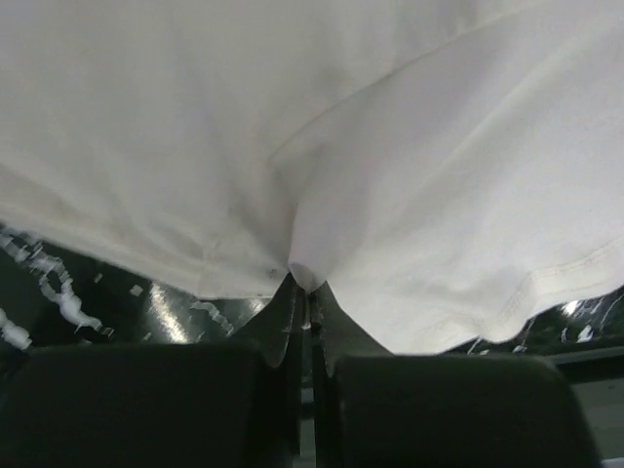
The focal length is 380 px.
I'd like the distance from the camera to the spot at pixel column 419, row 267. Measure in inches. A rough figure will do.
6 in
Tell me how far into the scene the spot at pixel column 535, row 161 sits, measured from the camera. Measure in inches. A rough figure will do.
5 in
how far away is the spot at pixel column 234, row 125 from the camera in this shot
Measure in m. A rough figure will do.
0.12 m
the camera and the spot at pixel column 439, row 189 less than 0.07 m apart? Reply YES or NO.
NO
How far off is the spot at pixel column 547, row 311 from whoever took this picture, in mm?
186 mm
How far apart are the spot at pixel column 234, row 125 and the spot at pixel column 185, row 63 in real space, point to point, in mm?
22 mm
